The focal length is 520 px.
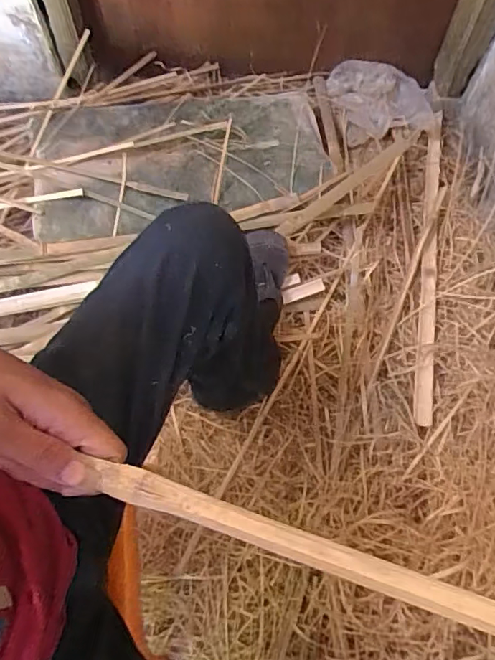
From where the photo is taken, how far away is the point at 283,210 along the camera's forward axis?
3.180ft

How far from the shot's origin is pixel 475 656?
1.905 feet

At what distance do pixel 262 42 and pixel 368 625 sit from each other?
1.189m

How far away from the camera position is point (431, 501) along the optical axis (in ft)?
2.312

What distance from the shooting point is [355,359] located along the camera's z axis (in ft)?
2.910

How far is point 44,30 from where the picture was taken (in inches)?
39.81

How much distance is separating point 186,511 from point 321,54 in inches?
48.14

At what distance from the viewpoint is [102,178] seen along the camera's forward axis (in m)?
0.985

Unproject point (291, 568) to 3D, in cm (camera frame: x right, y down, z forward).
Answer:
(6.2, 33.6, 73.0)

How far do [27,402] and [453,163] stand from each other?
1076mm

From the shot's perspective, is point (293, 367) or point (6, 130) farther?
point (6, 130)

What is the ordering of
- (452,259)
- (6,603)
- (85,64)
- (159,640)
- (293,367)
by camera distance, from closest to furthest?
(6,603) → (159,640) → (293,367) → (452,259) → (85,64)

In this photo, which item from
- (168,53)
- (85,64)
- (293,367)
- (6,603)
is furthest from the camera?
(168,53)

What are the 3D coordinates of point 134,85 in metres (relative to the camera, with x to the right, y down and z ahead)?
(-0.256, -0.555, 1.172)

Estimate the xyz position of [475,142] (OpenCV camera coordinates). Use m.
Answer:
(0.504, -0.415, 1.145)

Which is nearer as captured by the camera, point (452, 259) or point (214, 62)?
point (452, 259)

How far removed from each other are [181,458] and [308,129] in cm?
72.5

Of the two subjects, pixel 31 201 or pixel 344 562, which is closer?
pixel 344 562

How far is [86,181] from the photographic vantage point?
0.976m

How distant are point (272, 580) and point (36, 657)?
369mm

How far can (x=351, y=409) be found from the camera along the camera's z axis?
2.665 feet

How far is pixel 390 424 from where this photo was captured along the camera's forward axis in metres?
0.797

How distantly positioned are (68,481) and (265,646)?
550 millimetres
